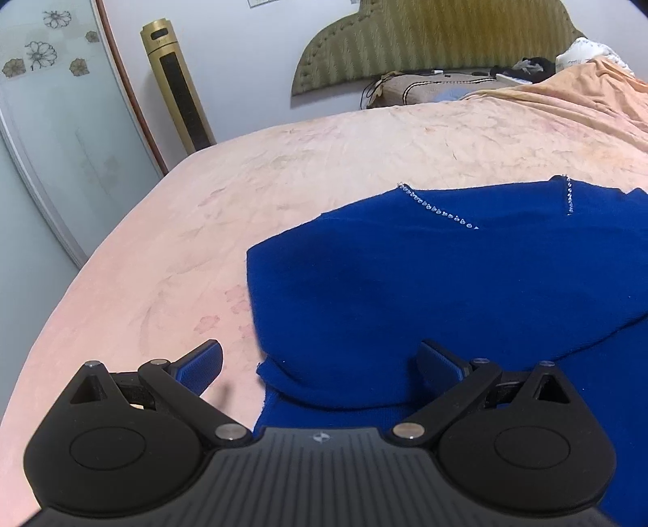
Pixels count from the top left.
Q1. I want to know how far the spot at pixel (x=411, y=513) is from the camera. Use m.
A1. 0.035 meters

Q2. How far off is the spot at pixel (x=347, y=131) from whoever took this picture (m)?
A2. 0.482 meters

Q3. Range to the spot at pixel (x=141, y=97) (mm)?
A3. 1098 millimeters

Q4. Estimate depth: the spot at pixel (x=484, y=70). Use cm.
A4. 106.3 centimeters

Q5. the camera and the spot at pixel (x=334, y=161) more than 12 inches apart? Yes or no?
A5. yes

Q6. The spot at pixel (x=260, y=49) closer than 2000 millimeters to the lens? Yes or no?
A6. yes

